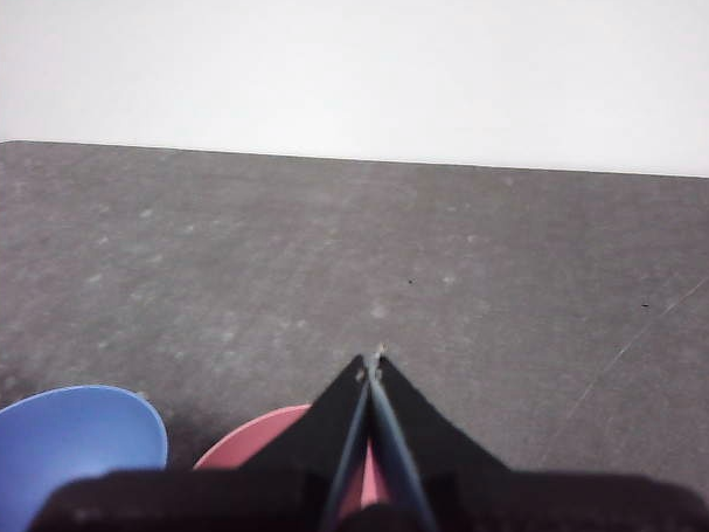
Locate the blue bowl with one point.

(69, 449)

Would you say the spot at (49, 36) sits under 500 mm away from the camera? Answer yes or no.

no

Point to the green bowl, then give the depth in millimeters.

no green bowl visible

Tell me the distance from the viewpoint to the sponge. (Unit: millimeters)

can't see any sponge

If I'm looking through this camera, how far away is the spot at (422, 256) in millimeters?

~589 mm

